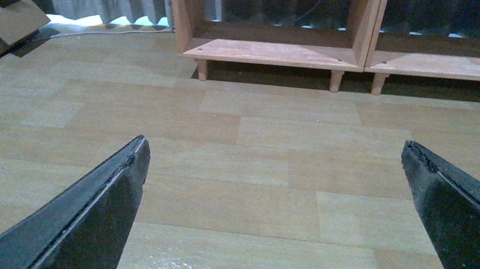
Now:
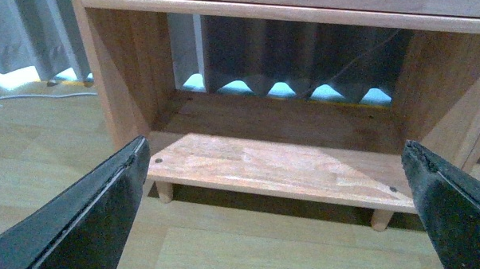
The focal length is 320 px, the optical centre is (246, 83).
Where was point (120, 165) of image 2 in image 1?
on the gripper
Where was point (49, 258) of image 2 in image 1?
on the gripper
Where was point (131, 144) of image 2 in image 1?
on the gripper
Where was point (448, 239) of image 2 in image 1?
on the gripper
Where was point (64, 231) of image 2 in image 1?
on the gripper
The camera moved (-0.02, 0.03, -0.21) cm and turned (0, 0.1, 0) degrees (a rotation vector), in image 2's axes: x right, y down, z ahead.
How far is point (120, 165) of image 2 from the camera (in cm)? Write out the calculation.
In image 1: it moves with the camera, so can't triangulate
Estimated depth ≈ 8.3 cm
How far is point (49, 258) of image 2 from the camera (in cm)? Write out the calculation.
In image 1: it moves with the camera, so can't triangulate
Estimated depth ≈ 5.8 cm
